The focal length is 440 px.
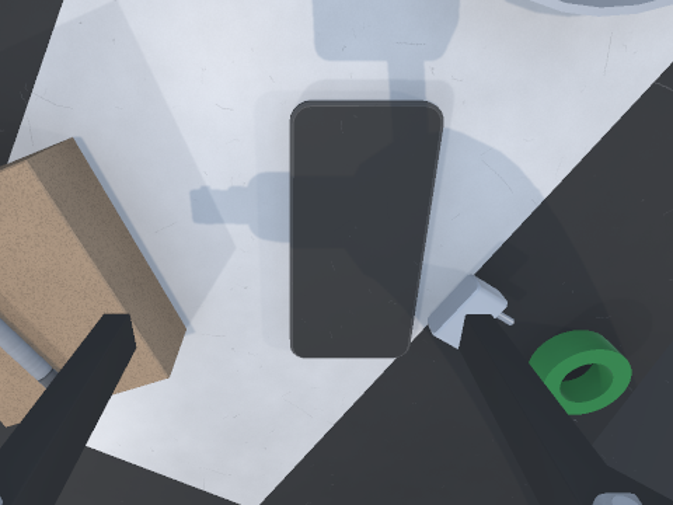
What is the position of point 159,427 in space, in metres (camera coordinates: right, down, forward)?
(-0.127, 0.125, 0.303)

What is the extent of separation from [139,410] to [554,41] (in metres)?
0.33

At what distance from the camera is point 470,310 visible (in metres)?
0.26

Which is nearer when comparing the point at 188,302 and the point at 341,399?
the point at 188,302

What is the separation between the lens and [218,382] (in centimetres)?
28.8

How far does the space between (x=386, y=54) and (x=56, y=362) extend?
226mm

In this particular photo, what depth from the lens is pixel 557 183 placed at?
246mm

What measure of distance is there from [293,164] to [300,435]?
0.664ft

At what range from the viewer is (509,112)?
22.6 cm

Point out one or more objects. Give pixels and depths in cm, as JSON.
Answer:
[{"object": "plug", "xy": [466, 302], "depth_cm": 25.5}, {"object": "phone", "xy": [359, 223], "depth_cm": 23.7}, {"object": "box", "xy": [24, 271], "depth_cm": 19.1}]

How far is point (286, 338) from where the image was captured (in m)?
0.28

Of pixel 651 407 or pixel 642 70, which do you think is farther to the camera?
pixel 651 407

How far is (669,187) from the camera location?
9.99 inches

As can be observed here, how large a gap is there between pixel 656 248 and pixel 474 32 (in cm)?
16.8

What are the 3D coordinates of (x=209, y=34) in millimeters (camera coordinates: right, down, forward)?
(-58, -99, 196)

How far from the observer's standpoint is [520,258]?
266 millimetres

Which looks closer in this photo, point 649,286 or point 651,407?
point 649,286

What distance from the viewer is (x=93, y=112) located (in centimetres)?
20.5
